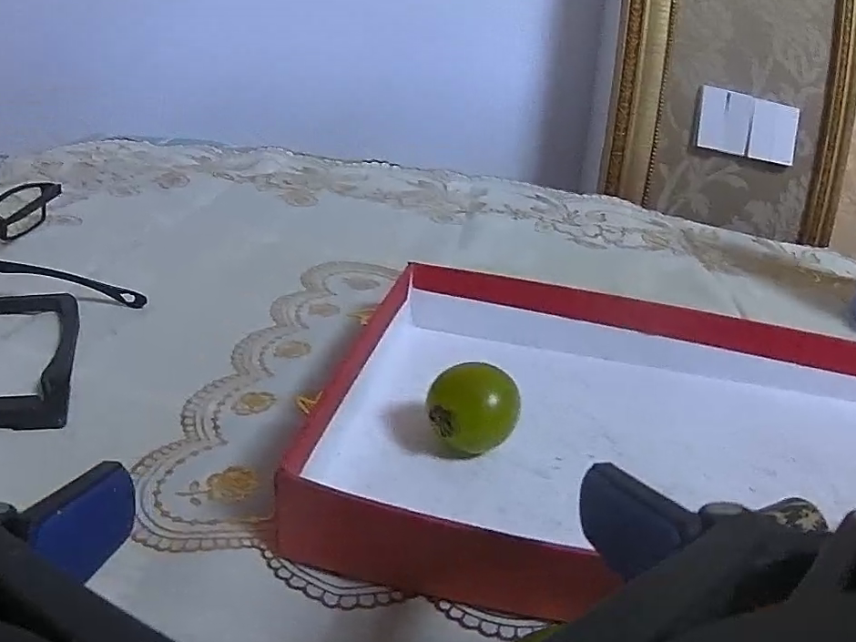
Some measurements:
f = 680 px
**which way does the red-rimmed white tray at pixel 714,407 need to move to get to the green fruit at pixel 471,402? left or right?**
left

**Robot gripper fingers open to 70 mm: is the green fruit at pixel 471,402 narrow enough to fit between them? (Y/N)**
Y

